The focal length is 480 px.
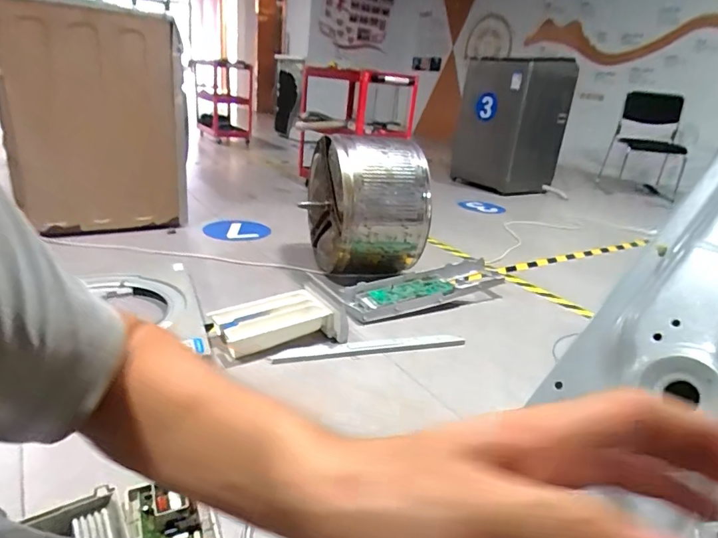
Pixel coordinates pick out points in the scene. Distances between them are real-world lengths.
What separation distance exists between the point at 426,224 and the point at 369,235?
0.850 ft

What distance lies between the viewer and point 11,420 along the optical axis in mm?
239

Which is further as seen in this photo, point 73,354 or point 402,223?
point 402,223

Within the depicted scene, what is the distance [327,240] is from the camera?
65.97 inches

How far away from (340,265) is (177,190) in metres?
0.79

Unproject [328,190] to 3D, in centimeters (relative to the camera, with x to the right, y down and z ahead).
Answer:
(-10.8, -27.4, 168.9)

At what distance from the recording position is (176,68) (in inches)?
68.73

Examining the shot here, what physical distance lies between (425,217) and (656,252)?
1.28m

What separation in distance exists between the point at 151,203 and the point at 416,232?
103.9cm

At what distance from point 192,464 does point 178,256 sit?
151.1cm

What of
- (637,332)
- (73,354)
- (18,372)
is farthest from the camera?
(637,332)

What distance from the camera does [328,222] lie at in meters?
1.66

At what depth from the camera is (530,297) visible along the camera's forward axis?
1671 mm

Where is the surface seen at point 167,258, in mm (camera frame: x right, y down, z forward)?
(-641, -37, 1617)

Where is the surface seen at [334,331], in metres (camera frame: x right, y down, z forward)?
(-0.068, 0.170, 1.306)

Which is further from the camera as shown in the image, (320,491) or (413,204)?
(413,204)

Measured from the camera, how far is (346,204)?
1.54 m

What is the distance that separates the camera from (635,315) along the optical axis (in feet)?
1.10

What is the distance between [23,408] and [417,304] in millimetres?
1273

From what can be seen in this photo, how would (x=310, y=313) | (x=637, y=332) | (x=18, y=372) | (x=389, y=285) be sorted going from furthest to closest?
1. (x=389, y=285)
2. (x=310, y=313)
3. (x=637, y=332)
4. (x=18, y=372)

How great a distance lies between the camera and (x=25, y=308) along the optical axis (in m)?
0.23

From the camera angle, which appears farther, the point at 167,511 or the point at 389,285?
the point at 389,285

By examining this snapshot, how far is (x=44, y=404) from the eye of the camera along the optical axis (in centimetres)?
25.2
